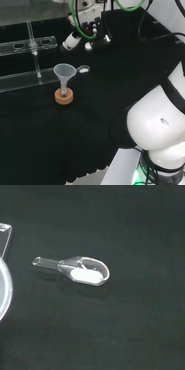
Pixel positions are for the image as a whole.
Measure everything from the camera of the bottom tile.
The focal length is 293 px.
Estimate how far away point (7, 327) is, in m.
0.352
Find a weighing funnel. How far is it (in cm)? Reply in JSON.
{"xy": [82, 270], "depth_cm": 41.4}
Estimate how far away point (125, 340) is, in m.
0.375
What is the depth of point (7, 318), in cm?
35.9
